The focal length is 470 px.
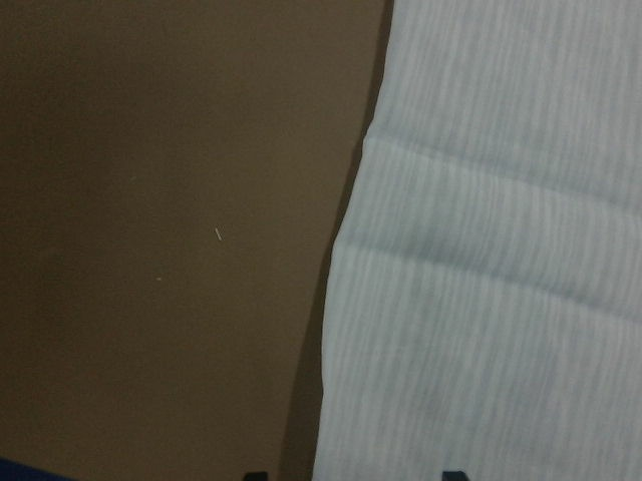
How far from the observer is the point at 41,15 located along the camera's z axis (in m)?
0.189

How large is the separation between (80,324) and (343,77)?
0.137 meters

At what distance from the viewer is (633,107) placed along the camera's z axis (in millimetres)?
190

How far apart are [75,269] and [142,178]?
4.1 cm

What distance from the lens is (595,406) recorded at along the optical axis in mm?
168

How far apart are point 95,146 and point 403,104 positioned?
0.398 ft

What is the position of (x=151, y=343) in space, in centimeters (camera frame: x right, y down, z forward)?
(-6.1, 3.6, 16.8)

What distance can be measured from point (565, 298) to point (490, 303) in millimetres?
29

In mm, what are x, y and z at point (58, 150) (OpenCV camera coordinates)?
(-101, -36, 179)

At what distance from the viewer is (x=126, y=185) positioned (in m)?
0.177

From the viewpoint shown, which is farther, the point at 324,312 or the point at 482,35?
the point at 482,35

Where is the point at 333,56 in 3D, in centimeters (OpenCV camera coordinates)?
(0.5, -7.6, 19.0)

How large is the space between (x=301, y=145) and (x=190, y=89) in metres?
0.050

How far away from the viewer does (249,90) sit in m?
0.186

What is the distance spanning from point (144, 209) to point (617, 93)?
0.195m

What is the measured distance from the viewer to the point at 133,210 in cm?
17.6

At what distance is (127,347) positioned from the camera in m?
0.167

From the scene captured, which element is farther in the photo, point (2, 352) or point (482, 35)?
point (482, 35)

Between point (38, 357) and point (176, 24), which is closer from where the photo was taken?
point (38, 357)

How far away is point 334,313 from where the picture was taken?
0.170m

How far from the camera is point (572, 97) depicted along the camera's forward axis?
19.0 cm
